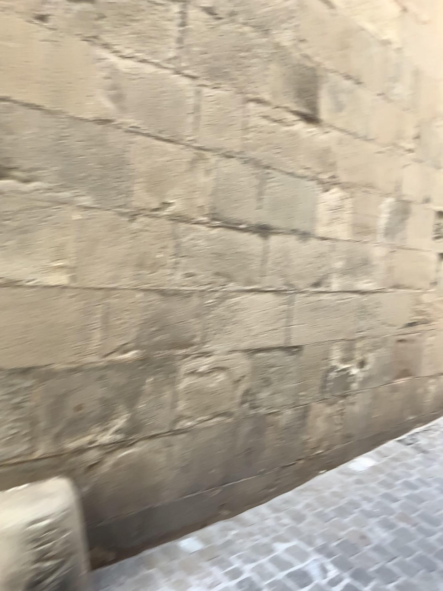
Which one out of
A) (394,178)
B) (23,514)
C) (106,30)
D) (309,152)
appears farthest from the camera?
(394,178)

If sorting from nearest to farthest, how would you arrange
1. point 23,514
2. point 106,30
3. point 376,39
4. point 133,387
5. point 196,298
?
1. point 23,514
2. point 106,30
3. point 133,387
4. point 196,298
5. point 376,39

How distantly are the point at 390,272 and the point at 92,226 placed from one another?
2163 mm

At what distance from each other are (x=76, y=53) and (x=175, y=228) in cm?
74

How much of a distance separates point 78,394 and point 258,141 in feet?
4.53

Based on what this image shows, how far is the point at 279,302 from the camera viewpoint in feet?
8.32

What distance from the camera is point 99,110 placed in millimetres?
1811

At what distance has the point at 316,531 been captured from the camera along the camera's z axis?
239 centimetres

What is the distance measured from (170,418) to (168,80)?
1.42 meters

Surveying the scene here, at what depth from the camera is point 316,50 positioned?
2.49 metres

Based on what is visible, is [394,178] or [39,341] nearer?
[39,341]

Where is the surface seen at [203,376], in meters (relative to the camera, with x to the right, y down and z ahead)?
(-0.09, 0.38, 2.27)

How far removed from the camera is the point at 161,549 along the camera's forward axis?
86.1 inches

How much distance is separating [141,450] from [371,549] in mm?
1171

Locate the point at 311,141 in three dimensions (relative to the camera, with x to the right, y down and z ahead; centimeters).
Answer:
(46, -79, 256)

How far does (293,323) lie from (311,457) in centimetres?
88

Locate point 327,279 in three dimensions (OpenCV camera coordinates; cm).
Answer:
(60, -8, 280)

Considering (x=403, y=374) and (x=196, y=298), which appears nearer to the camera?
(x=196, y=298)

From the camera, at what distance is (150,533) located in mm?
2186

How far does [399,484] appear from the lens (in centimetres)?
279

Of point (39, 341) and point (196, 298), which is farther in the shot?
point (196, 298)

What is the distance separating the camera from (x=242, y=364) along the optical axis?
7.91 feet

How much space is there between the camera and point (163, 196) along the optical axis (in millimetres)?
2021
